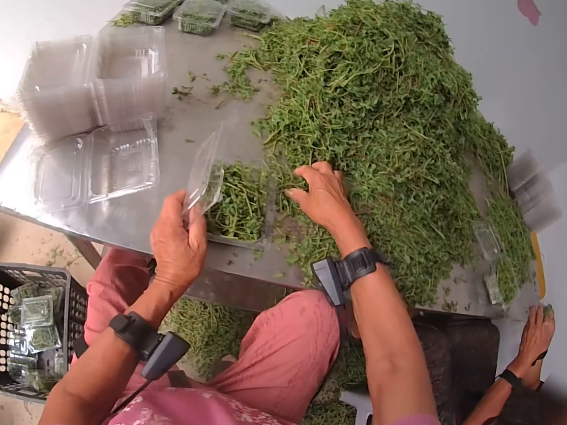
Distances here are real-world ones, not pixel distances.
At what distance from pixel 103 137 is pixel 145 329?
0.325 meters

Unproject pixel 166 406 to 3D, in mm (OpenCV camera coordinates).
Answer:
(-121, 215, 264)

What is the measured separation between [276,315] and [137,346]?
0.713 feet

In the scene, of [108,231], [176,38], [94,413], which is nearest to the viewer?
[94,413]

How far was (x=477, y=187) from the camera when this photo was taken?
77.4 cm

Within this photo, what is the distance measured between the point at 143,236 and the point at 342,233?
285 mm

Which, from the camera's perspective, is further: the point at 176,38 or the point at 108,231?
the point at 176,38

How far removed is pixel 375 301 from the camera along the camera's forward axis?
37.3 centimetres

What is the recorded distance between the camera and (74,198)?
368mm

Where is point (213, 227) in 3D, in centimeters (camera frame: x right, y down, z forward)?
(-9.4, 2.0, 40.4)

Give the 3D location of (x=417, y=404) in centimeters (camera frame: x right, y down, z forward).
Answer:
(15.0, 19.6, 24.9)

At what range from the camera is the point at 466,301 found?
57.3 centimetres

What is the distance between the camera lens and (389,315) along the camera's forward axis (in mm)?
357

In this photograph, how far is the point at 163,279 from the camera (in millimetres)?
353

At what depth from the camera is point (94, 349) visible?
0.900 feet

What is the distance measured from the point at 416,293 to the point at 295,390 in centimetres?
27.7

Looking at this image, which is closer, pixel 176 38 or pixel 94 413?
pixel 94 413

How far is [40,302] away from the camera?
760mm

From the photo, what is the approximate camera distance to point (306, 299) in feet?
1.420

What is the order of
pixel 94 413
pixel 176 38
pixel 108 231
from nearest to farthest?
pixel 94 413
pixel 108 231
pixel 176 38

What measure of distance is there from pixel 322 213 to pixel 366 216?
0.523ft

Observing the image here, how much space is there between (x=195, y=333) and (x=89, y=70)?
0.991m
